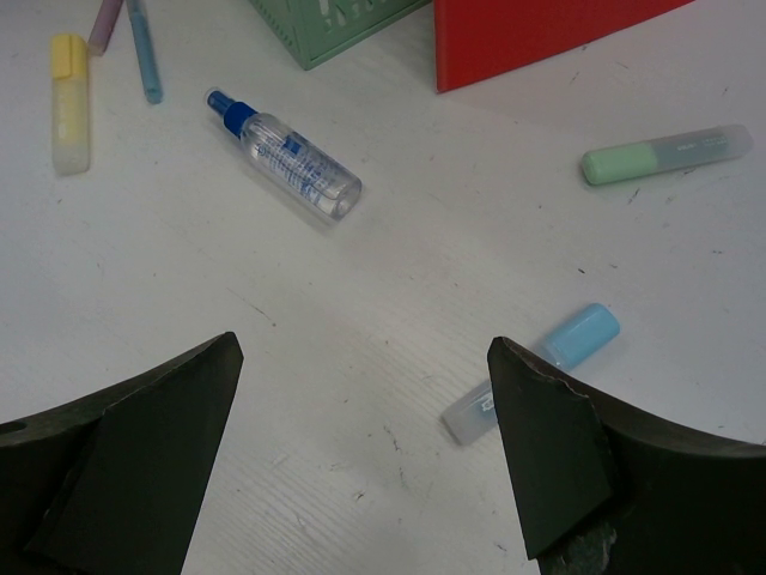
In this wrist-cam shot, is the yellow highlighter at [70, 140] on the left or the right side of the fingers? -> Left.
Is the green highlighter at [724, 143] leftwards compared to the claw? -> Nope.
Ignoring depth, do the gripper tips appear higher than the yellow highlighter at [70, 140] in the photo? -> Nope.
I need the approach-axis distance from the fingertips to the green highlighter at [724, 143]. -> 20.1 centimetres.
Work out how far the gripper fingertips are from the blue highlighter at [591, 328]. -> 18.1 centimetres.
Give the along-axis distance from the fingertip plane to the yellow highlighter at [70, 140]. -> 22.1 centimetres.
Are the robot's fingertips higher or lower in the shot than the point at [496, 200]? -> Lower.
